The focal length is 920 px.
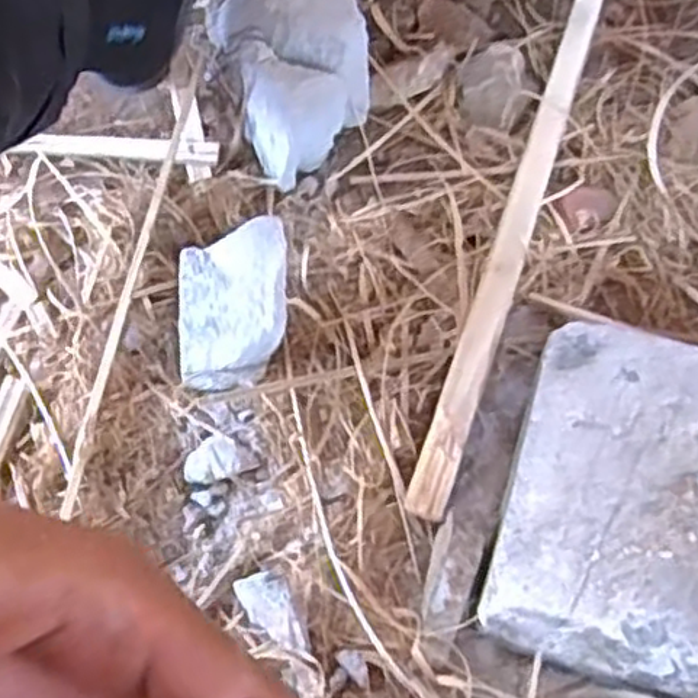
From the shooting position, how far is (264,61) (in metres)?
0.748

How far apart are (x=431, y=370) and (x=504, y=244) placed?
0.117 m

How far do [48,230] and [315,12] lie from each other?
0.951ft

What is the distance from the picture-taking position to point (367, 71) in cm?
76.0

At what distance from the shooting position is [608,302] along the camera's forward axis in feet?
2.411

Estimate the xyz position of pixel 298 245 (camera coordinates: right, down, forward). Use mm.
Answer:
(-42, -82, 725)

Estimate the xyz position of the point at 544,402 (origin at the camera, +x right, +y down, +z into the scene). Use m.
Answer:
(0.117, 0.032, 0.586)

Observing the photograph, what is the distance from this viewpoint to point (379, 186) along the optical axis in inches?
30.19

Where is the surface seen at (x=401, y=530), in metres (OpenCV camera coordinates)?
(0.032, 0.119, 0.622)

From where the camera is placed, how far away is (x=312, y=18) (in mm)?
757

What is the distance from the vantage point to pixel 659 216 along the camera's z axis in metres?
0.750

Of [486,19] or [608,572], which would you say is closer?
[608,572]

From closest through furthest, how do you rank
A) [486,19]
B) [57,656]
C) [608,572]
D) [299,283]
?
[57,656] → [608,572] → [299,283] → [486,19]

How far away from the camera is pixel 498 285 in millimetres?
693

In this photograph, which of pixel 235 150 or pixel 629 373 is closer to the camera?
pixel 629 373

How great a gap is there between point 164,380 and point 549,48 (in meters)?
0.471

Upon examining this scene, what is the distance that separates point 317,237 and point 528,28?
0.312 m

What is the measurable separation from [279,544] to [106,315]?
0.683 ft

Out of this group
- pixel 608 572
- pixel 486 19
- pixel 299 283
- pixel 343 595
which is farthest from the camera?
pixel 486 19

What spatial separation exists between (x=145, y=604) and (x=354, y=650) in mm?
427

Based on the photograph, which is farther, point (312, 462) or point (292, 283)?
point (292, 283)

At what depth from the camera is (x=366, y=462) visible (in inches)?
24.94

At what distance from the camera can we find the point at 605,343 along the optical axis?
2.020 feet
